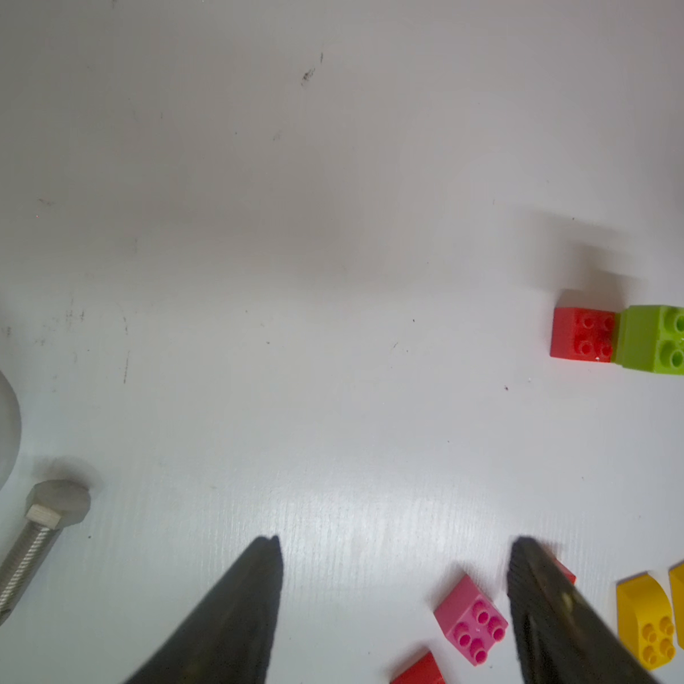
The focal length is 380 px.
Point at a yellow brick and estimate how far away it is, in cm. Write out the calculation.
Position in the image: (646, 628)
Edge pixels: (618, 625), (671, 618)
Apparent span = sqrt((671 - 618)**2 + (625 - 618)**2) = 53 px
Physical span ~ 3.7 cm
Depth = focal length * physical span / apparent span = 380 * 3.7 / 53 = 26.5 cm
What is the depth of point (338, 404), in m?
0.222
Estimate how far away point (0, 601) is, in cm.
17.1
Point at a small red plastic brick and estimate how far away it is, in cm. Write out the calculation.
Position in the image: (581, 326)
Edge pixels: (552, 331), (613, 337)
Apparent span = sqrt((613 - 552)**2 + (337 - 331)**2) = 61 px
Physical span ~ 3.8 cm
Depth = focal length * physical span / apparent span = 380 * 3.8 / 61 = 23.7 cm
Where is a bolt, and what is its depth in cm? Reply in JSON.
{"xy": [57, 507], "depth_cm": 17.0}
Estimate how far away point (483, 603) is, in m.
0.234
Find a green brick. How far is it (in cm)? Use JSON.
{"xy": [661, 333], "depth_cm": 22.0}
